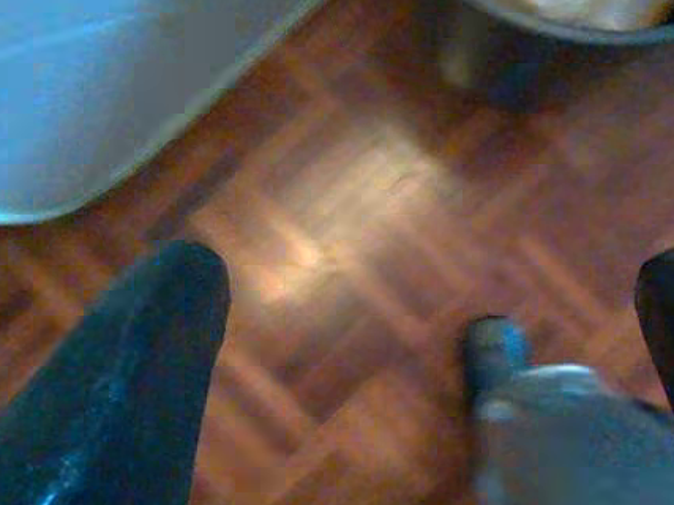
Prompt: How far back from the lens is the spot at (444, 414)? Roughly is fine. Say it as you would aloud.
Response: Twenty-five inches

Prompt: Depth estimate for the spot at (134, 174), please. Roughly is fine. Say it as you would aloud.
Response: Twenty-six inches

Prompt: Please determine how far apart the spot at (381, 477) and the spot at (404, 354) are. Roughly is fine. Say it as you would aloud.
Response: Five inches

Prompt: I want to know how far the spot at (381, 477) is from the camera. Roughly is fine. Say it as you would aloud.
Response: Twenty-five inches

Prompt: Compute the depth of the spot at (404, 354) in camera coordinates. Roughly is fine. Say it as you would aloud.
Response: Twenty-five inches

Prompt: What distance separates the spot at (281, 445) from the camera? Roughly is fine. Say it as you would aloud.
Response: Twenty-five inches

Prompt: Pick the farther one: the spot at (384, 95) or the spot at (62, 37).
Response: The spot at (384, 95)

